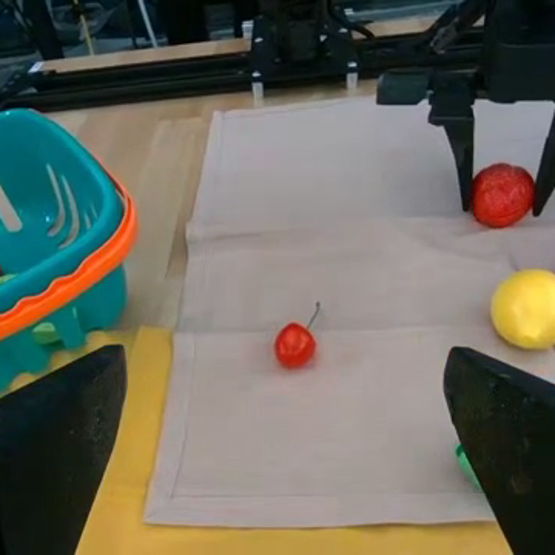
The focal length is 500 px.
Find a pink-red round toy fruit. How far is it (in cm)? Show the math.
Location: (504, 182)
Edges: (503, 164), (503, 225)
Apparent size = 225 - 164 = 61 px
Actual size: about 4.3 cm
Depth = focal length * actual size / apparent size = 500 * 4.3 / 61 = 35.2 cm
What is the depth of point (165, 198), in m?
0.45
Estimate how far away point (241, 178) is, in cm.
45.2
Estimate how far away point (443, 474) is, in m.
0.24
